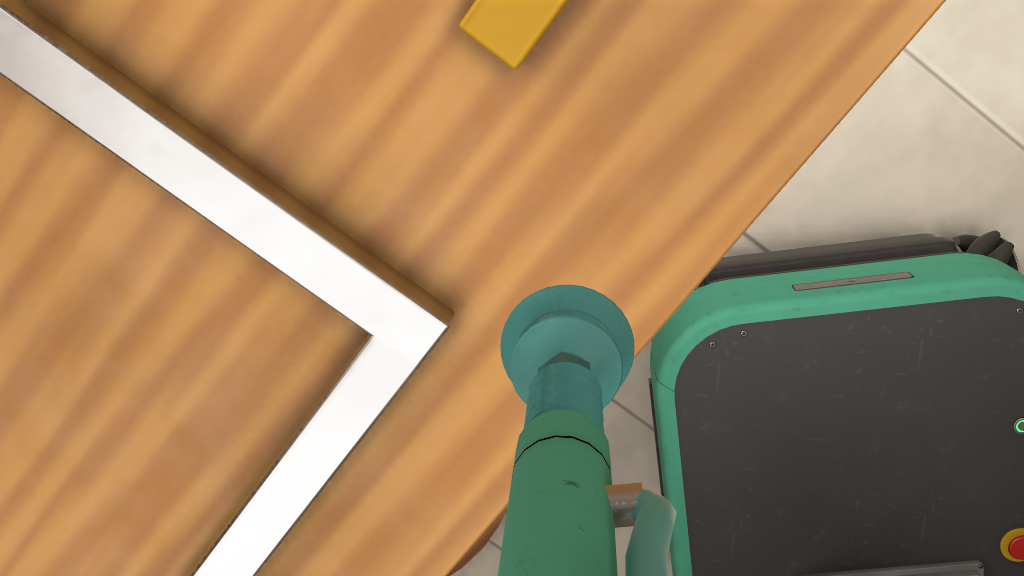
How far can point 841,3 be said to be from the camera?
14.19 inches

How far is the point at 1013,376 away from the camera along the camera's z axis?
1.103 meters

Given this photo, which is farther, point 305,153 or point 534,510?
point 305,153

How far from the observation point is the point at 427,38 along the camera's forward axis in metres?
0.374

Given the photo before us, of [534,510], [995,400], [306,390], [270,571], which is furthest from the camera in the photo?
[995,400]

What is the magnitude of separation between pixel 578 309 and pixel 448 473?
0.231 m

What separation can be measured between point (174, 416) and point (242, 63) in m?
0.167

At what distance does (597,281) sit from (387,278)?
8.9 cm

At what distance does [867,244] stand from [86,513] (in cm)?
108.3

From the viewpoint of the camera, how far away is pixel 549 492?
0.483 ft

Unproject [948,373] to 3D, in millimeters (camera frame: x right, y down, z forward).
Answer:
(516, 101, 1107)

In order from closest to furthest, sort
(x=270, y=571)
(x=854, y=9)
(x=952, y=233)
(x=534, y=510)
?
(x=534, y=510)
(x=854, y=9)
(x=270, y=571)
(x=952, y=233)

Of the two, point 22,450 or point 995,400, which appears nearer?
point 22,450

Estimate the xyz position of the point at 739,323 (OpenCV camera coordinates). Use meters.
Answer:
(0.268, 0.042, 1.106)

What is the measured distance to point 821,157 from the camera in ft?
4.254

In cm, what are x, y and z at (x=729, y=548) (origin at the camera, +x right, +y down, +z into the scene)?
(27.8, 33.3, 119.9)

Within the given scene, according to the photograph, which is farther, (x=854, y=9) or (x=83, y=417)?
(x=83, y=417)

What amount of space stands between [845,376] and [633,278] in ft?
2.635

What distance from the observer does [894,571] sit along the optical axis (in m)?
1.185

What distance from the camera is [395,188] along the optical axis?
394 mm

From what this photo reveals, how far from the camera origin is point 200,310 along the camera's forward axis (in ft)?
1.369

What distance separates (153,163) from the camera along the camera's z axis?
37.9cm

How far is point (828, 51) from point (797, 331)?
780 mm
